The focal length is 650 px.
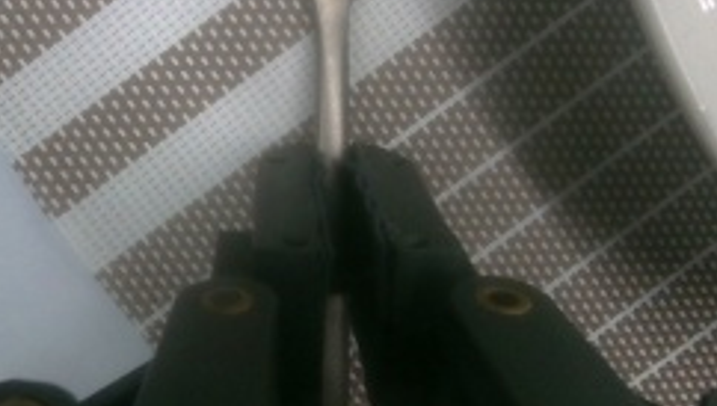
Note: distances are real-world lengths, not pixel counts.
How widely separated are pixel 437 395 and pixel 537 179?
56mm

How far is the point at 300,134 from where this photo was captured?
100 millimetres

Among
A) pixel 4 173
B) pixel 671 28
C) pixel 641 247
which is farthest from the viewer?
pixel 641 247

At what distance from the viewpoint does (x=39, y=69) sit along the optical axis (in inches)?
3.86

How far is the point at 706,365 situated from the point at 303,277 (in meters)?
0.10

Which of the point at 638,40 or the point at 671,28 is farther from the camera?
the point at 638,40

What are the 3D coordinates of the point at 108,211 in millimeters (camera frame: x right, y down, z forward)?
(-43, 2, 106)

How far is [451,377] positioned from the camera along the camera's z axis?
7.0 cm

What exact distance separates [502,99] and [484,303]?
0.05 metres

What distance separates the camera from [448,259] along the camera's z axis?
7.5cm

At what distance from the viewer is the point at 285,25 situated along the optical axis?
10.4 cm

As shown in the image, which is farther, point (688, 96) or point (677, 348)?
point (677, 348)

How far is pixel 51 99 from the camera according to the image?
10.0 cm

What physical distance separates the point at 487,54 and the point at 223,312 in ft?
0.23

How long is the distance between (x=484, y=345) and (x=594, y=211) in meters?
0.07

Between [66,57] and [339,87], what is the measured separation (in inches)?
1.76

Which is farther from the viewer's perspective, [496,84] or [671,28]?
[496,84]

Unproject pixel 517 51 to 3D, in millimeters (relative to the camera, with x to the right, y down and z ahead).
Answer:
(27, -26, 115)

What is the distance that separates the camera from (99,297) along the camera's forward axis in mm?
110

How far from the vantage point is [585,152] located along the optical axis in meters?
0.12

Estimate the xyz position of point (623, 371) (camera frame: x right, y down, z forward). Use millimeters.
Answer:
(50, 32, 134)

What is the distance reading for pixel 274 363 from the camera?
6.3 cm

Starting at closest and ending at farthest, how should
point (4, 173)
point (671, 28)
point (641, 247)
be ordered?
point (671, 28), point (4, 173), point (641, 247)
